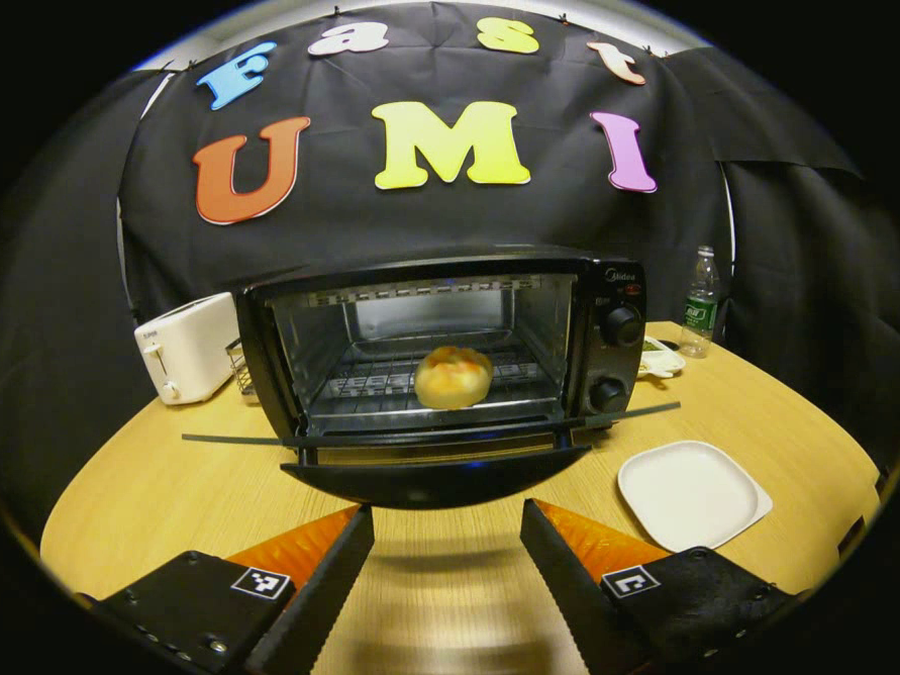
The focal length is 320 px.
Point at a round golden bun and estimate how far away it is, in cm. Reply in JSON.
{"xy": [453, 375], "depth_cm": 25.0}
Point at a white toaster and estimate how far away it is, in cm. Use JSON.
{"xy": [184, 340], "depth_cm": 34.4}
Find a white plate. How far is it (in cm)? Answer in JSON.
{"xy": [695, 498], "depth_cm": 19.7}
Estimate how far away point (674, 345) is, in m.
0.472
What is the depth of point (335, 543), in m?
0.098
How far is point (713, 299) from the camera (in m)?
0.373
